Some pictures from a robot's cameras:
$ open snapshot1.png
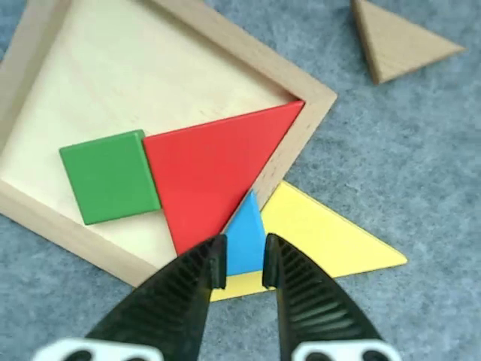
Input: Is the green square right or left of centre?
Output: left
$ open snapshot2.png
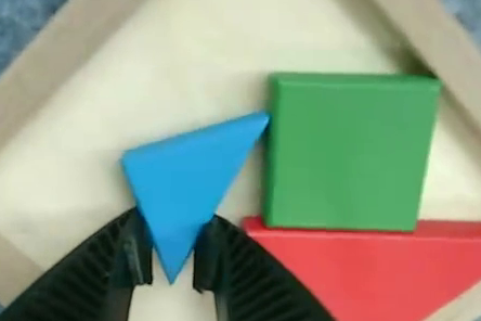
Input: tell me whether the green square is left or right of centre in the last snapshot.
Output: right
